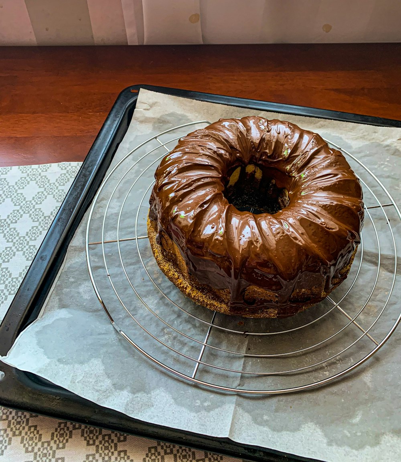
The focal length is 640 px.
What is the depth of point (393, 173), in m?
0.830
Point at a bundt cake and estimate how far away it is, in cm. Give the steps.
Location: (255, 218)
Endpoints: (149, 203), (360, 229)
Span in pixels = sqrt((360 - 149)^2 + (229 - 203)^2) = 213 px
Physical span ≈ 22.5 cm
Distance = focal length * physical span / span in pixels = 640 * 22.5 / 213 = 67.6 cm
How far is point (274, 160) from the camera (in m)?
0.717
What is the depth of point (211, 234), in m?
0.644
